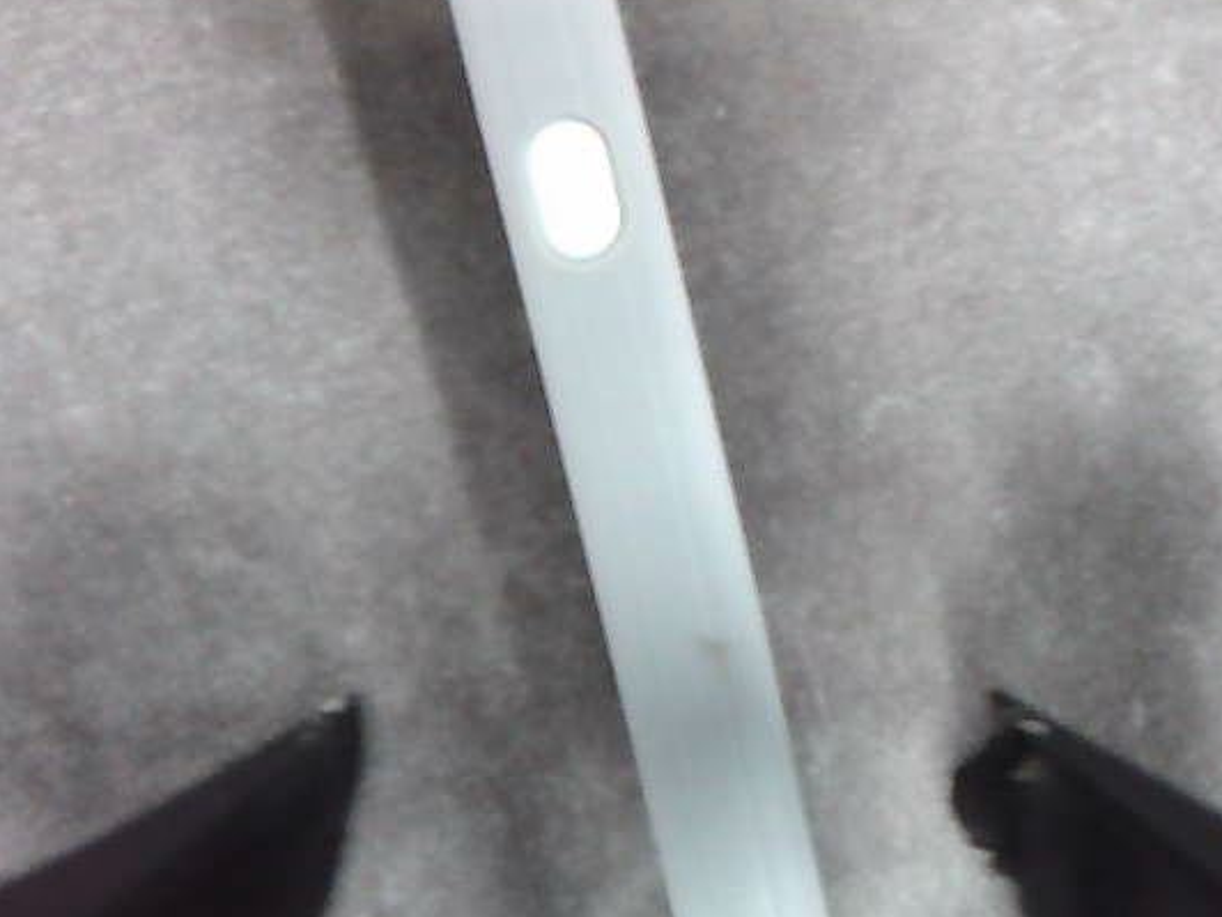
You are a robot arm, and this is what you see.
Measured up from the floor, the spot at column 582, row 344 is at 0.7 in.
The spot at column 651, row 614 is 0.6 in above the floor.
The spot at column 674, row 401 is 0.7 in above the floor.
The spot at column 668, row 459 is 0.7 in above the floor.
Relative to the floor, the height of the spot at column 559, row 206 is 0.8 in.
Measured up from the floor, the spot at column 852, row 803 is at 0.0 in.
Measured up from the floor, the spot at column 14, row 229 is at 0.0 in.
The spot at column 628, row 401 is 0.7 in above the floor.
